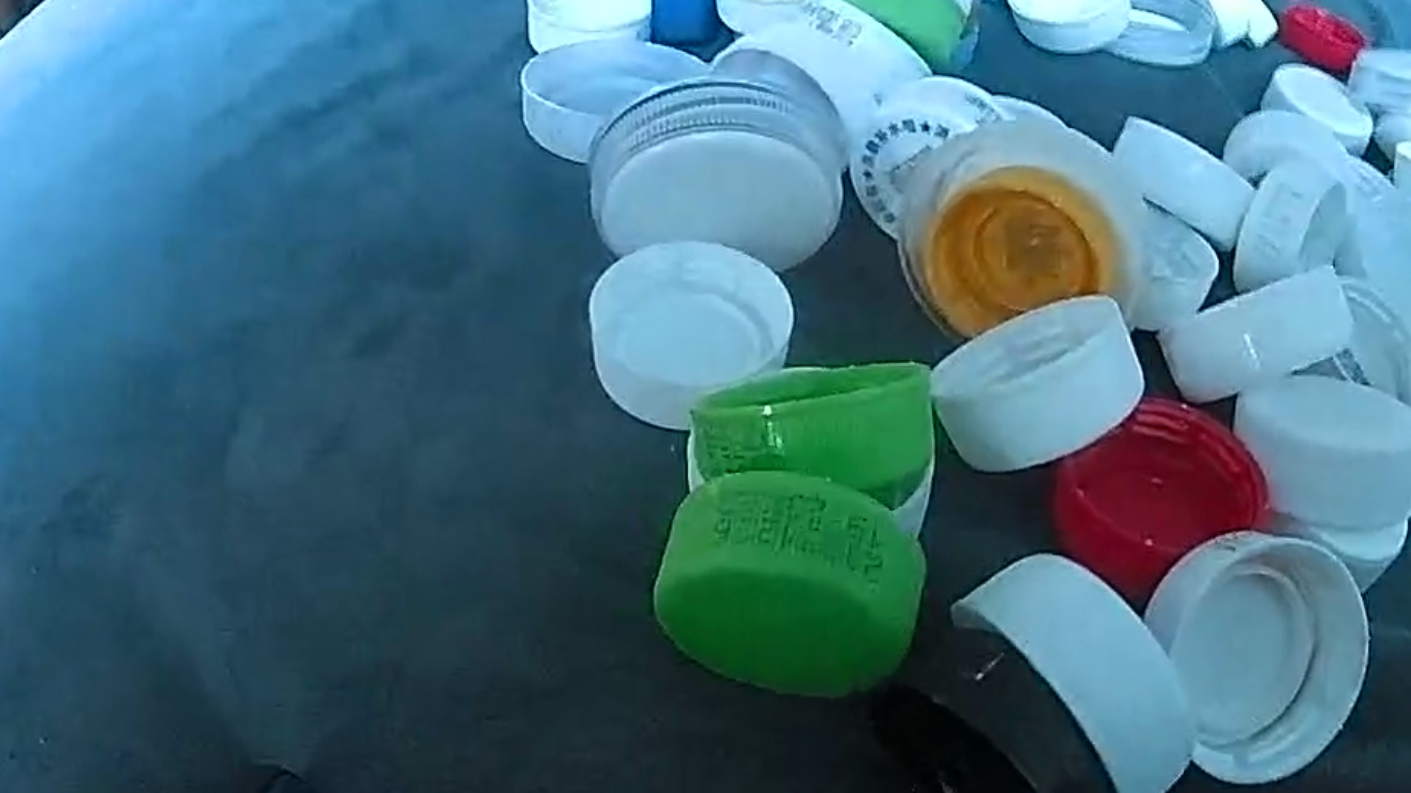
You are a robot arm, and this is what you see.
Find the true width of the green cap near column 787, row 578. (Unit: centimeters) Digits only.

2.8

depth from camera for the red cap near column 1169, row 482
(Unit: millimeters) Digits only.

123

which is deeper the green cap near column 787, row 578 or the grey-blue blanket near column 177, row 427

grey-blue blanket

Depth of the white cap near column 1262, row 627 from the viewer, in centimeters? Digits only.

10.7

